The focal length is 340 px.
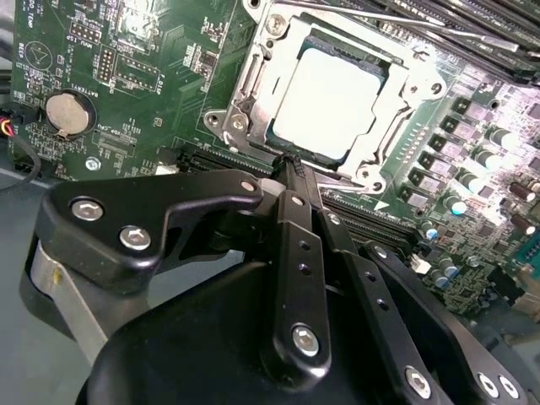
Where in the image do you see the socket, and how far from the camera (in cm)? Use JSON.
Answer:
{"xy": [254, 76], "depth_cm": 15.2}

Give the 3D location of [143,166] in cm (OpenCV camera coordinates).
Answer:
(-6.7, -1.8, 17.8)

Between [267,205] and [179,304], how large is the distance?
5.6cm

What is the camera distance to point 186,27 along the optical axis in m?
0.148

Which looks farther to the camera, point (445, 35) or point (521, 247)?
point (521, 247)

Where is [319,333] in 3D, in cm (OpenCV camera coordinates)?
(1.0, 2.7, 6.8)

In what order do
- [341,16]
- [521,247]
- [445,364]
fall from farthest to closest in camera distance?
1. [521,247]
2. [341,16]
3. [445,364]

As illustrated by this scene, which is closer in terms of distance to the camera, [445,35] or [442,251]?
[445,35]

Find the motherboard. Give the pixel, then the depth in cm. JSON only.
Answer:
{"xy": [127, 94], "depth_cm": 16.2}

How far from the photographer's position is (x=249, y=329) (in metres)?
0.071

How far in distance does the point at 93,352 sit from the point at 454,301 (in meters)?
0.224

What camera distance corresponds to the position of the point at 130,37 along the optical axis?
15.0 centimetres

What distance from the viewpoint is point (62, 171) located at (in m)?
0.180

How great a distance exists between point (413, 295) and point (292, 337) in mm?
55

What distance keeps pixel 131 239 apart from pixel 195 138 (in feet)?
0.350

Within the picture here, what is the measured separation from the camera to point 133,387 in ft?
0.170

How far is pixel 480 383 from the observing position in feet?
0.254

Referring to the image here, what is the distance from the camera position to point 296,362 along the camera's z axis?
60mm

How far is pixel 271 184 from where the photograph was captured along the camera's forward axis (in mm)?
132
